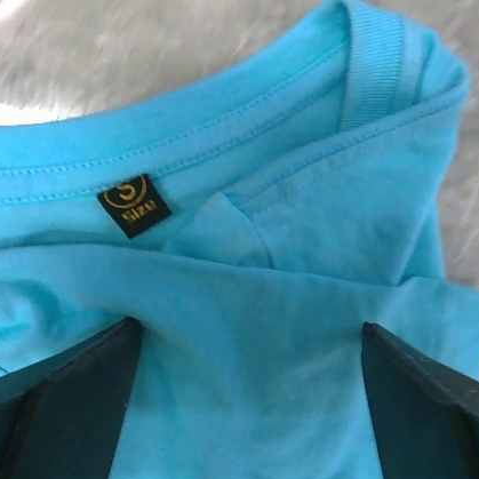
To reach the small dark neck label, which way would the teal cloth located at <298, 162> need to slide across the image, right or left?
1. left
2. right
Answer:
1
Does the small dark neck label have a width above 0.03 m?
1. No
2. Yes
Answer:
1
